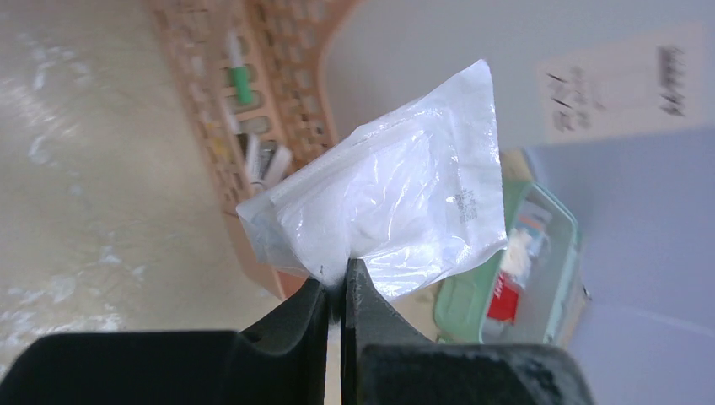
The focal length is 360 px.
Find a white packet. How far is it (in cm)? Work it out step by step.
Position in the image: (393, 204)
Endpoints: (289, 267), (498, 152)
Size in the image = sqrt((498 - 289)**2 + (267 - 152)**2) = 239 px
Real size ~ 8.8 cm
Depth = focal length * real size / size in the image = 360 * 8.8 / 239 = 13.3 cm
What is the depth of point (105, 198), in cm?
27.5
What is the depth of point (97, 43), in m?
0.261
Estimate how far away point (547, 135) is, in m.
0.244
